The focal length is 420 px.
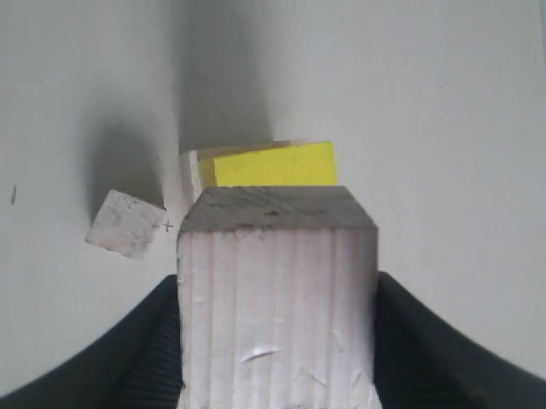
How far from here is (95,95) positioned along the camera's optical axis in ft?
1.017

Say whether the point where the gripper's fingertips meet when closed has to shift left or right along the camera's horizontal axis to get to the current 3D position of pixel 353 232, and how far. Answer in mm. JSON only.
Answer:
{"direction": "right", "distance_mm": 17}

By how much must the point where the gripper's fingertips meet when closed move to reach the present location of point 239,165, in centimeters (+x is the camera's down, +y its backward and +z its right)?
(-4.4, -7.7, -1.7)

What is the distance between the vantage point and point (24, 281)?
29.9 centimetres

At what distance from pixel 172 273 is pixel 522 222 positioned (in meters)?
0.339

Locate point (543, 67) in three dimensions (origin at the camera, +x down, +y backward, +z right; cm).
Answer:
(-11.9, -42.0, 27.0)

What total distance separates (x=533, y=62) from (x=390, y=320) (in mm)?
425

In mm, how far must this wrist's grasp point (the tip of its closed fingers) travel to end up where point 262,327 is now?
34

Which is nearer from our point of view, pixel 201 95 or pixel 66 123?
pixel 66 123

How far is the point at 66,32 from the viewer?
0.304 metres

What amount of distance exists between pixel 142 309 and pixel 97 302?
24.7 centimetres

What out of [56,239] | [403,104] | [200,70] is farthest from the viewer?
[403,104]

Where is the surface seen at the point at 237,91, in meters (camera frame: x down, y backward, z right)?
(-0.078, -0.338, -0.027)

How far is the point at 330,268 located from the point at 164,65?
0.888 ft

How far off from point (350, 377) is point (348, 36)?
1.113 ft

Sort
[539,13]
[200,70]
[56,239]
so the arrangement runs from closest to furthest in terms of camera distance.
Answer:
[56,239], [200,70], [539,13]

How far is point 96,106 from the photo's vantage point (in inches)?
12.21

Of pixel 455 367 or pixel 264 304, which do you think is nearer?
pixel 455 367

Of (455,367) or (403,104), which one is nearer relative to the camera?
(455,367)

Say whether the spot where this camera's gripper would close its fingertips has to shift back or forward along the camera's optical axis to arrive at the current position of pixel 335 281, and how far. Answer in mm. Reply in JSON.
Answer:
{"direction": "back", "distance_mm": 24}

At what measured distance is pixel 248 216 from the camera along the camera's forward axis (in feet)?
0.339

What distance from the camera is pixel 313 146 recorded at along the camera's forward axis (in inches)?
8.18

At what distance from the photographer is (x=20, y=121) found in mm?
297

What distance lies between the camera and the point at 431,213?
0.390 meters

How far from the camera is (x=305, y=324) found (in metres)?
0.088

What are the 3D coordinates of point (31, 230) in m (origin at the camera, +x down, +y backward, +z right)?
(0.030, -0.299, -0.169)
